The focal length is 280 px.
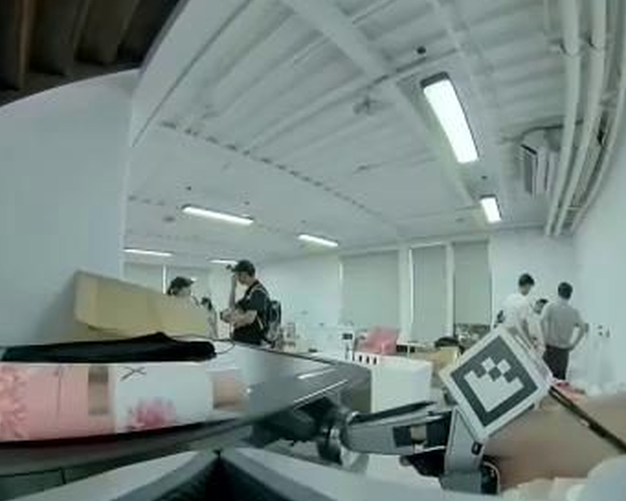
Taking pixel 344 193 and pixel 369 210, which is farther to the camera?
pixel 369 210

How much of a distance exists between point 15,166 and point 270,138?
223.6cm

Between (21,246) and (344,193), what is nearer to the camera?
(21,246)

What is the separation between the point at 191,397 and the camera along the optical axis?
0.155 meters

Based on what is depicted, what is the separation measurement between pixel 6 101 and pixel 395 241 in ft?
18.758

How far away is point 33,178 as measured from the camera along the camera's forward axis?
3.145ft

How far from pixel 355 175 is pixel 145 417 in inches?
146.59

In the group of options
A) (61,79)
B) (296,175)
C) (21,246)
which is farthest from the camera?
(296,175)

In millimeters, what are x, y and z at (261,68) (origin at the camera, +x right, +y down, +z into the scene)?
(-277, -1316, 1906)

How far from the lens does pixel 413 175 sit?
11.873ft

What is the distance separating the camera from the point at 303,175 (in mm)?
3608

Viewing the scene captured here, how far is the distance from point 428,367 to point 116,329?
11.454 feet

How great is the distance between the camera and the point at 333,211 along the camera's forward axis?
4.749 metres

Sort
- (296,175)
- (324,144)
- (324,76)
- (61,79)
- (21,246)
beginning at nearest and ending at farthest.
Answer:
(21,246) < (61,79) < (324,76) < (324,144) < (296,175)

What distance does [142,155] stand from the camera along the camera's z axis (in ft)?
8.447

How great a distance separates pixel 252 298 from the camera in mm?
2518

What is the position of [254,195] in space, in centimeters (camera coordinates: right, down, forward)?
(-80.8, -81.0, 402.4)

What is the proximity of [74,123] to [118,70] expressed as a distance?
0.460m

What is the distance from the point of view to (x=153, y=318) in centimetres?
87.1

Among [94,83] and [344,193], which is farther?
[344,193]

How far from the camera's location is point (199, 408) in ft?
0.514

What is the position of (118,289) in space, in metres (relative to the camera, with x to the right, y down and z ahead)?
(-0.714, 0.120, 0.855)

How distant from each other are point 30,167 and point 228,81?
1505 mm
